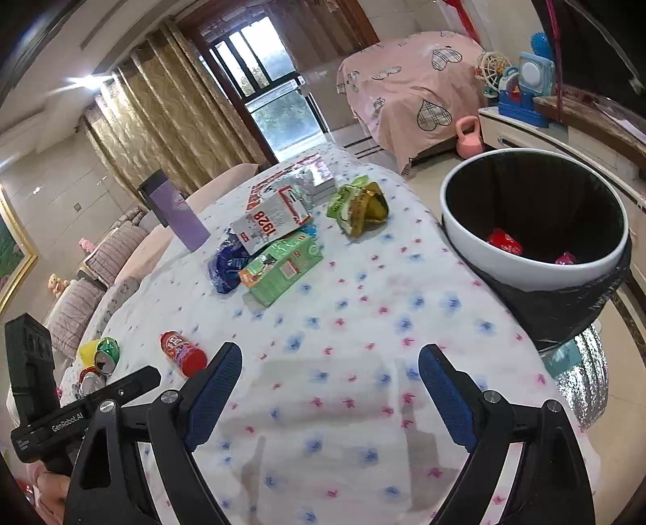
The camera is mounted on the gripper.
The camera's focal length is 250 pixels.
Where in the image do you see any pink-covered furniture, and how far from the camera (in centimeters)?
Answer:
<408, 89>, 105.6 cm
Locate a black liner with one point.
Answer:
<532, 220>
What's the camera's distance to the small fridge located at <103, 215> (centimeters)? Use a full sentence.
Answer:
I can't see the small fridge here.
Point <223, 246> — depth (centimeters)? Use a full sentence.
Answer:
Point <223, 246> is at a depth of 29.8 cm.
